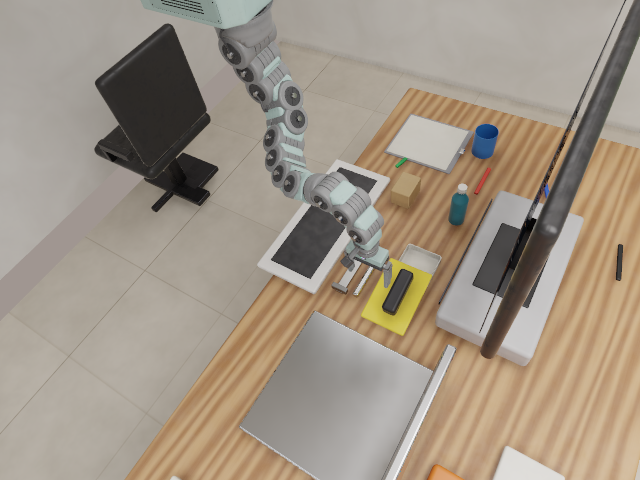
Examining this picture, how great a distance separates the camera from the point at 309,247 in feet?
5.689

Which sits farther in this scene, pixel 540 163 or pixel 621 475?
pixel 540 163

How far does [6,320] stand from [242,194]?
61.28 inches

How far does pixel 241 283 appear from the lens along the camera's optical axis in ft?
8.586

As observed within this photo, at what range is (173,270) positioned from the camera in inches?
107.32

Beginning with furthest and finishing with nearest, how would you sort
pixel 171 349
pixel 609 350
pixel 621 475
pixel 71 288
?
pixel 71 288
pixel 171 349
pixel 609 350
pixel 621 475

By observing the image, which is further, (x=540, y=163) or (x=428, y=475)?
(x=540, y=163)

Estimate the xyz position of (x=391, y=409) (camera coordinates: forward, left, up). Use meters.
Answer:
(1.378, -0.214, -0.508)

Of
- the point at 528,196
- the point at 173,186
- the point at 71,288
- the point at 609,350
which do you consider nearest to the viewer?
the point at 609,350

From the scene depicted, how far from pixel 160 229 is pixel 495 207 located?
2072mm

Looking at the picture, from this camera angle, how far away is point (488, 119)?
6.665 ft

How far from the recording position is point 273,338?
157.3 centimetres

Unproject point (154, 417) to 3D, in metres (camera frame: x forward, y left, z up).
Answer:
(2.247, 0.809, -0.867)

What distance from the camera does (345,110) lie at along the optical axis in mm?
3334

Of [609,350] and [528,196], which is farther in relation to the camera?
[528,196]

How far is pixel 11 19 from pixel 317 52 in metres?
2.145

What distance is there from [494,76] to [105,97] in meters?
2.436

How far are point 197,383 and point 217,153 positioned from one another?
2065 mm

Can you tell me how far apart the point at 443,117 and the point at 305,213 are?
2.619 feet

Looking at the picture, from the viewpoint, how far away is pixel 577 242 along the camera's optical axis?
163.6 centimetres

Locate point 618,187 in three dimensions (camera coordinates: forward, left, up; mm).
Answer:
(1746, -1133, 199)

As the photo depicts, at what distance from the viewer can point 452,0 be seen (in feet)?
9.428

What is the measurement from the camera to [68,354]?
2.499 meters
